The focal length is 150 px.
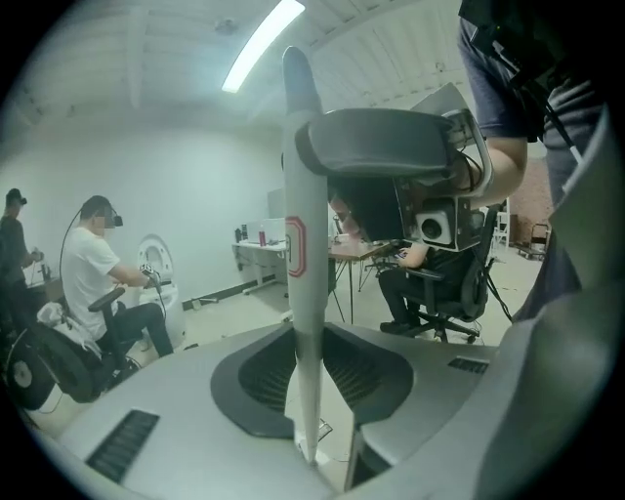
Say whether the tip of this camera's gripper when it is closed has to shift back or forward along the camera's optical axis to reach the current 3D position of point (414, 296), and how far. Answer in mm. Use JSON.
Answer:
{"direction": "forward", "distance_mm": 710}

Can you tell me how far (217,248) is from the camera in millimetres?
1800

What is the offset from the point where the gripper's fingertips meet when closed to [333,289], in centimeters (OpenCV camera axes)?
(33.8, 55.0, 183.8)

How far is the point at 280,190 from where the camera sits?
6.747ft

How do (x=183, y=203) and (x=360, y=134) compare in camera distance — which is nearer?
(x=360, y=134)

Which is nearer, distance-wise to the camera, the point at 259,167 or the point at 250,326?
the point at 250,326

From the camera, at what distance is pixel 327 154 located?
0.243 ft

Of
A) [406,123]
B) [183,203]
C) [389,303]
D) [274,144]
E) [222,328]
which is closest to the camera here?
[406,123]

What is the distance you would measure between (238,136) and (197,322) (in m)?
2.594

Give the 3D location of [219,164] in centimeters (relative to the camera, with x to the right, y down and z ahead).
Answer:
(-122.4, -111.8, 170.7)

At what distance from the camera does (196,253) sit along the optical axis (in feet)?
5.286

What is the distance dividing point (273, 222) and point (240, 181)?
105.1cm

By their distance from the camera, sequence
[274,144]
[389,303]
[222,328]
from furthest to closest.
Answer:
[274,144] → [222,328] → [389,303]

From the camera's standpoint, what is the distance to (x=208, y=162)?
1601 millimetres

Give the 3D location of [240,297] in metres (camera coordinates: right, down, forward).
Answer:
(-0.939, 0.727, 1.895)

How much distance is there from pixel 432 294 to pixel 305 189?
39.36 inches

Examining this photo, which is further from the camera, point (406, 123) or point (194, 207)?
point (194, 207)

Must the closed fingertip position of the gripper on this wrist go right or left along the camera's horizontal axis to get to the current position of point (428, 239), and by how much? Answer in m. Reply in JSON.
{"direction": "right", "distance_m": 0.112}

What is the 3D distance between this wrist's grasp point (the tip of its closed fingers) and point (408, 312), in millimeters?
1259

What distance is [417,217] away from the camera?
124 millimetres

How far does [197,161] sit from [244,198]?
82.8 centimetres

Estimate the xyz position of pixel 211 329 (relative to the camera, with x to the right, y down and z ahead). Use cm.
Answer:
(-96.5, 84.4, 120.3)

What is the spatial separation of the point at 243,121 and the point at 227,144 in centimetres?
56.2

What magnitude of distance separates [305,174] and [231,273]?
221.1 cm

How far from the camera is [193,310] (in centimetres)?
150.9

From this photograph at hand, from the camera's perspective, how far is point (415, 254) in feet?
2.564

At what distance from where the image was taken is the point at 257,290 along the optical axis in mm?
2119
